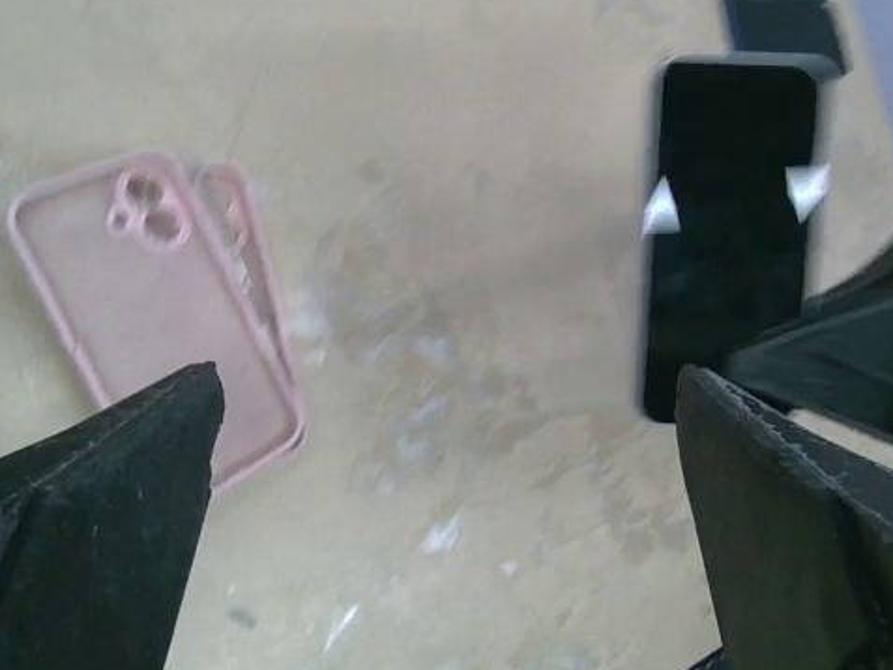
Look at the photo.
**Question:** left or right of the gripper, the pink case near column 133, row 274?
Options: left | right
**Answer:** left

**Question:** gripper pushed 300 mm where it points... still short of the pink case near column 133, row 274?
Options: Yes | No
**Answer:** No

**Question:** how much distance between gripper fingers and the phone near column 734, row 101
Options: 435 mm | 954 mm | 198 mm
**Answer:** 198 mm

